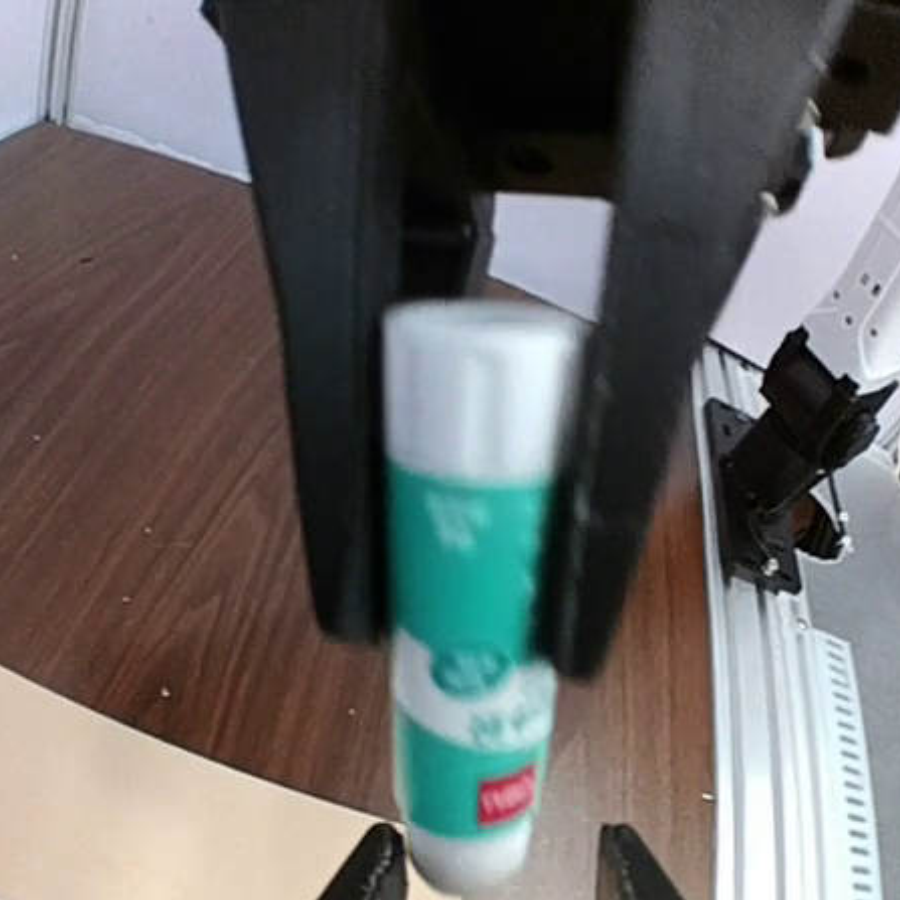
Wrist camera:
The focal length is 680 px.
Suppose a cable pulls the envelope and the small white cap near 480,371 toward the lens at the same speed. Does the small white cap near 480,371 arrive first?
yes
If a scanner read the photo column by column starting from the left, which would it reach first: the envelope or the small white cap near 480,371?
the envelope
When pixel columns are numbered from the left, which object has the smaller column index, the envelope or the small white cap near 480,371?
the envelope
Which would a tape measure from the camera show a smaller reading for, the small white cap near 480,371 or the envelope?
the small white cap
